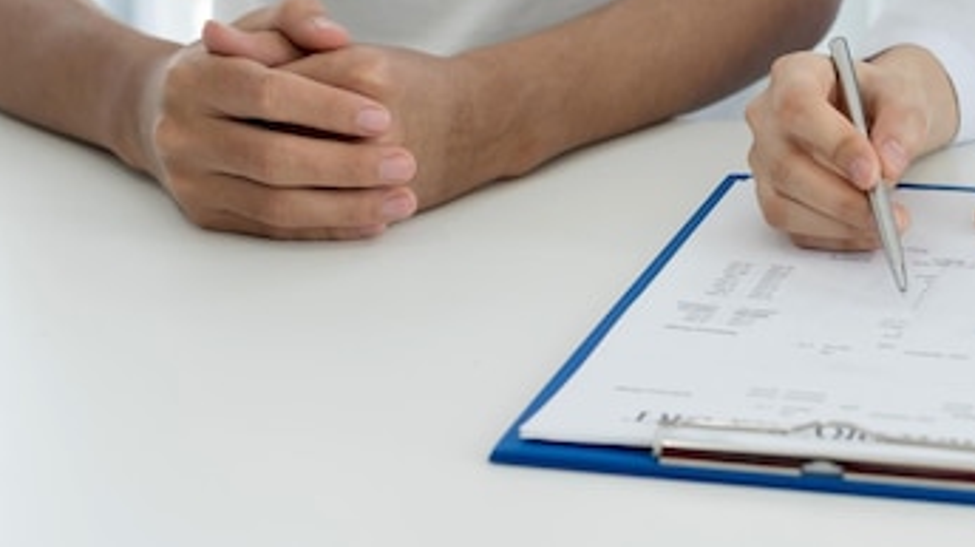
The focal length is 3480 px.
- How much larger is the depth of the silver pen @ 880,182 than that of the clipboard metal clip @ 829,452 (m)? Tell me briefly.
- About 0.21 m further away.
- How much larger is the depth of the spot at 418,9 than that of the spot at 681,267 (m)? Tell me briefly.
- About 0.48 m further away.
- Give me the range from the camera to the blue clipboard. (Unit: m) Tell me briefly.
- 1.22 m, roughly.
- For the spot at 707,304 and the spot at 514,89, whose distance to the camera is larger? Tell me briefly.
- The farther one is the spot at 514,89.
